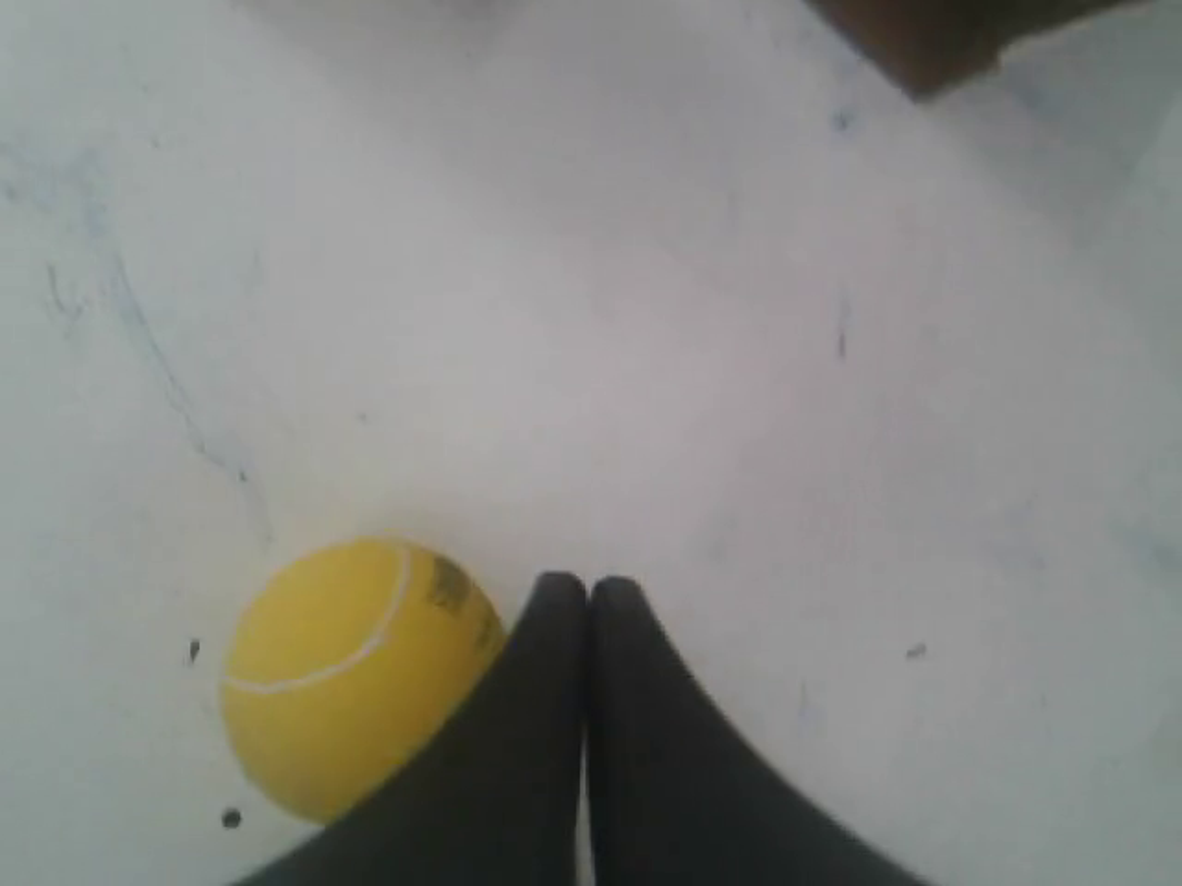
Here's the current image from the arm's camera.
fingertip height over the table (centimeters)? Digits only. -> 12.1
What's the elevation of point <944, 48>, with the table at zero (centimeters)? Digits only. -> 1.6
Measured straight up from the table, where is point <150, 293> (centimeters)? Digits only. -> 0.0
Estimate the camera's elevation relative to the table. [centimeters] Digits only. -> 23.4
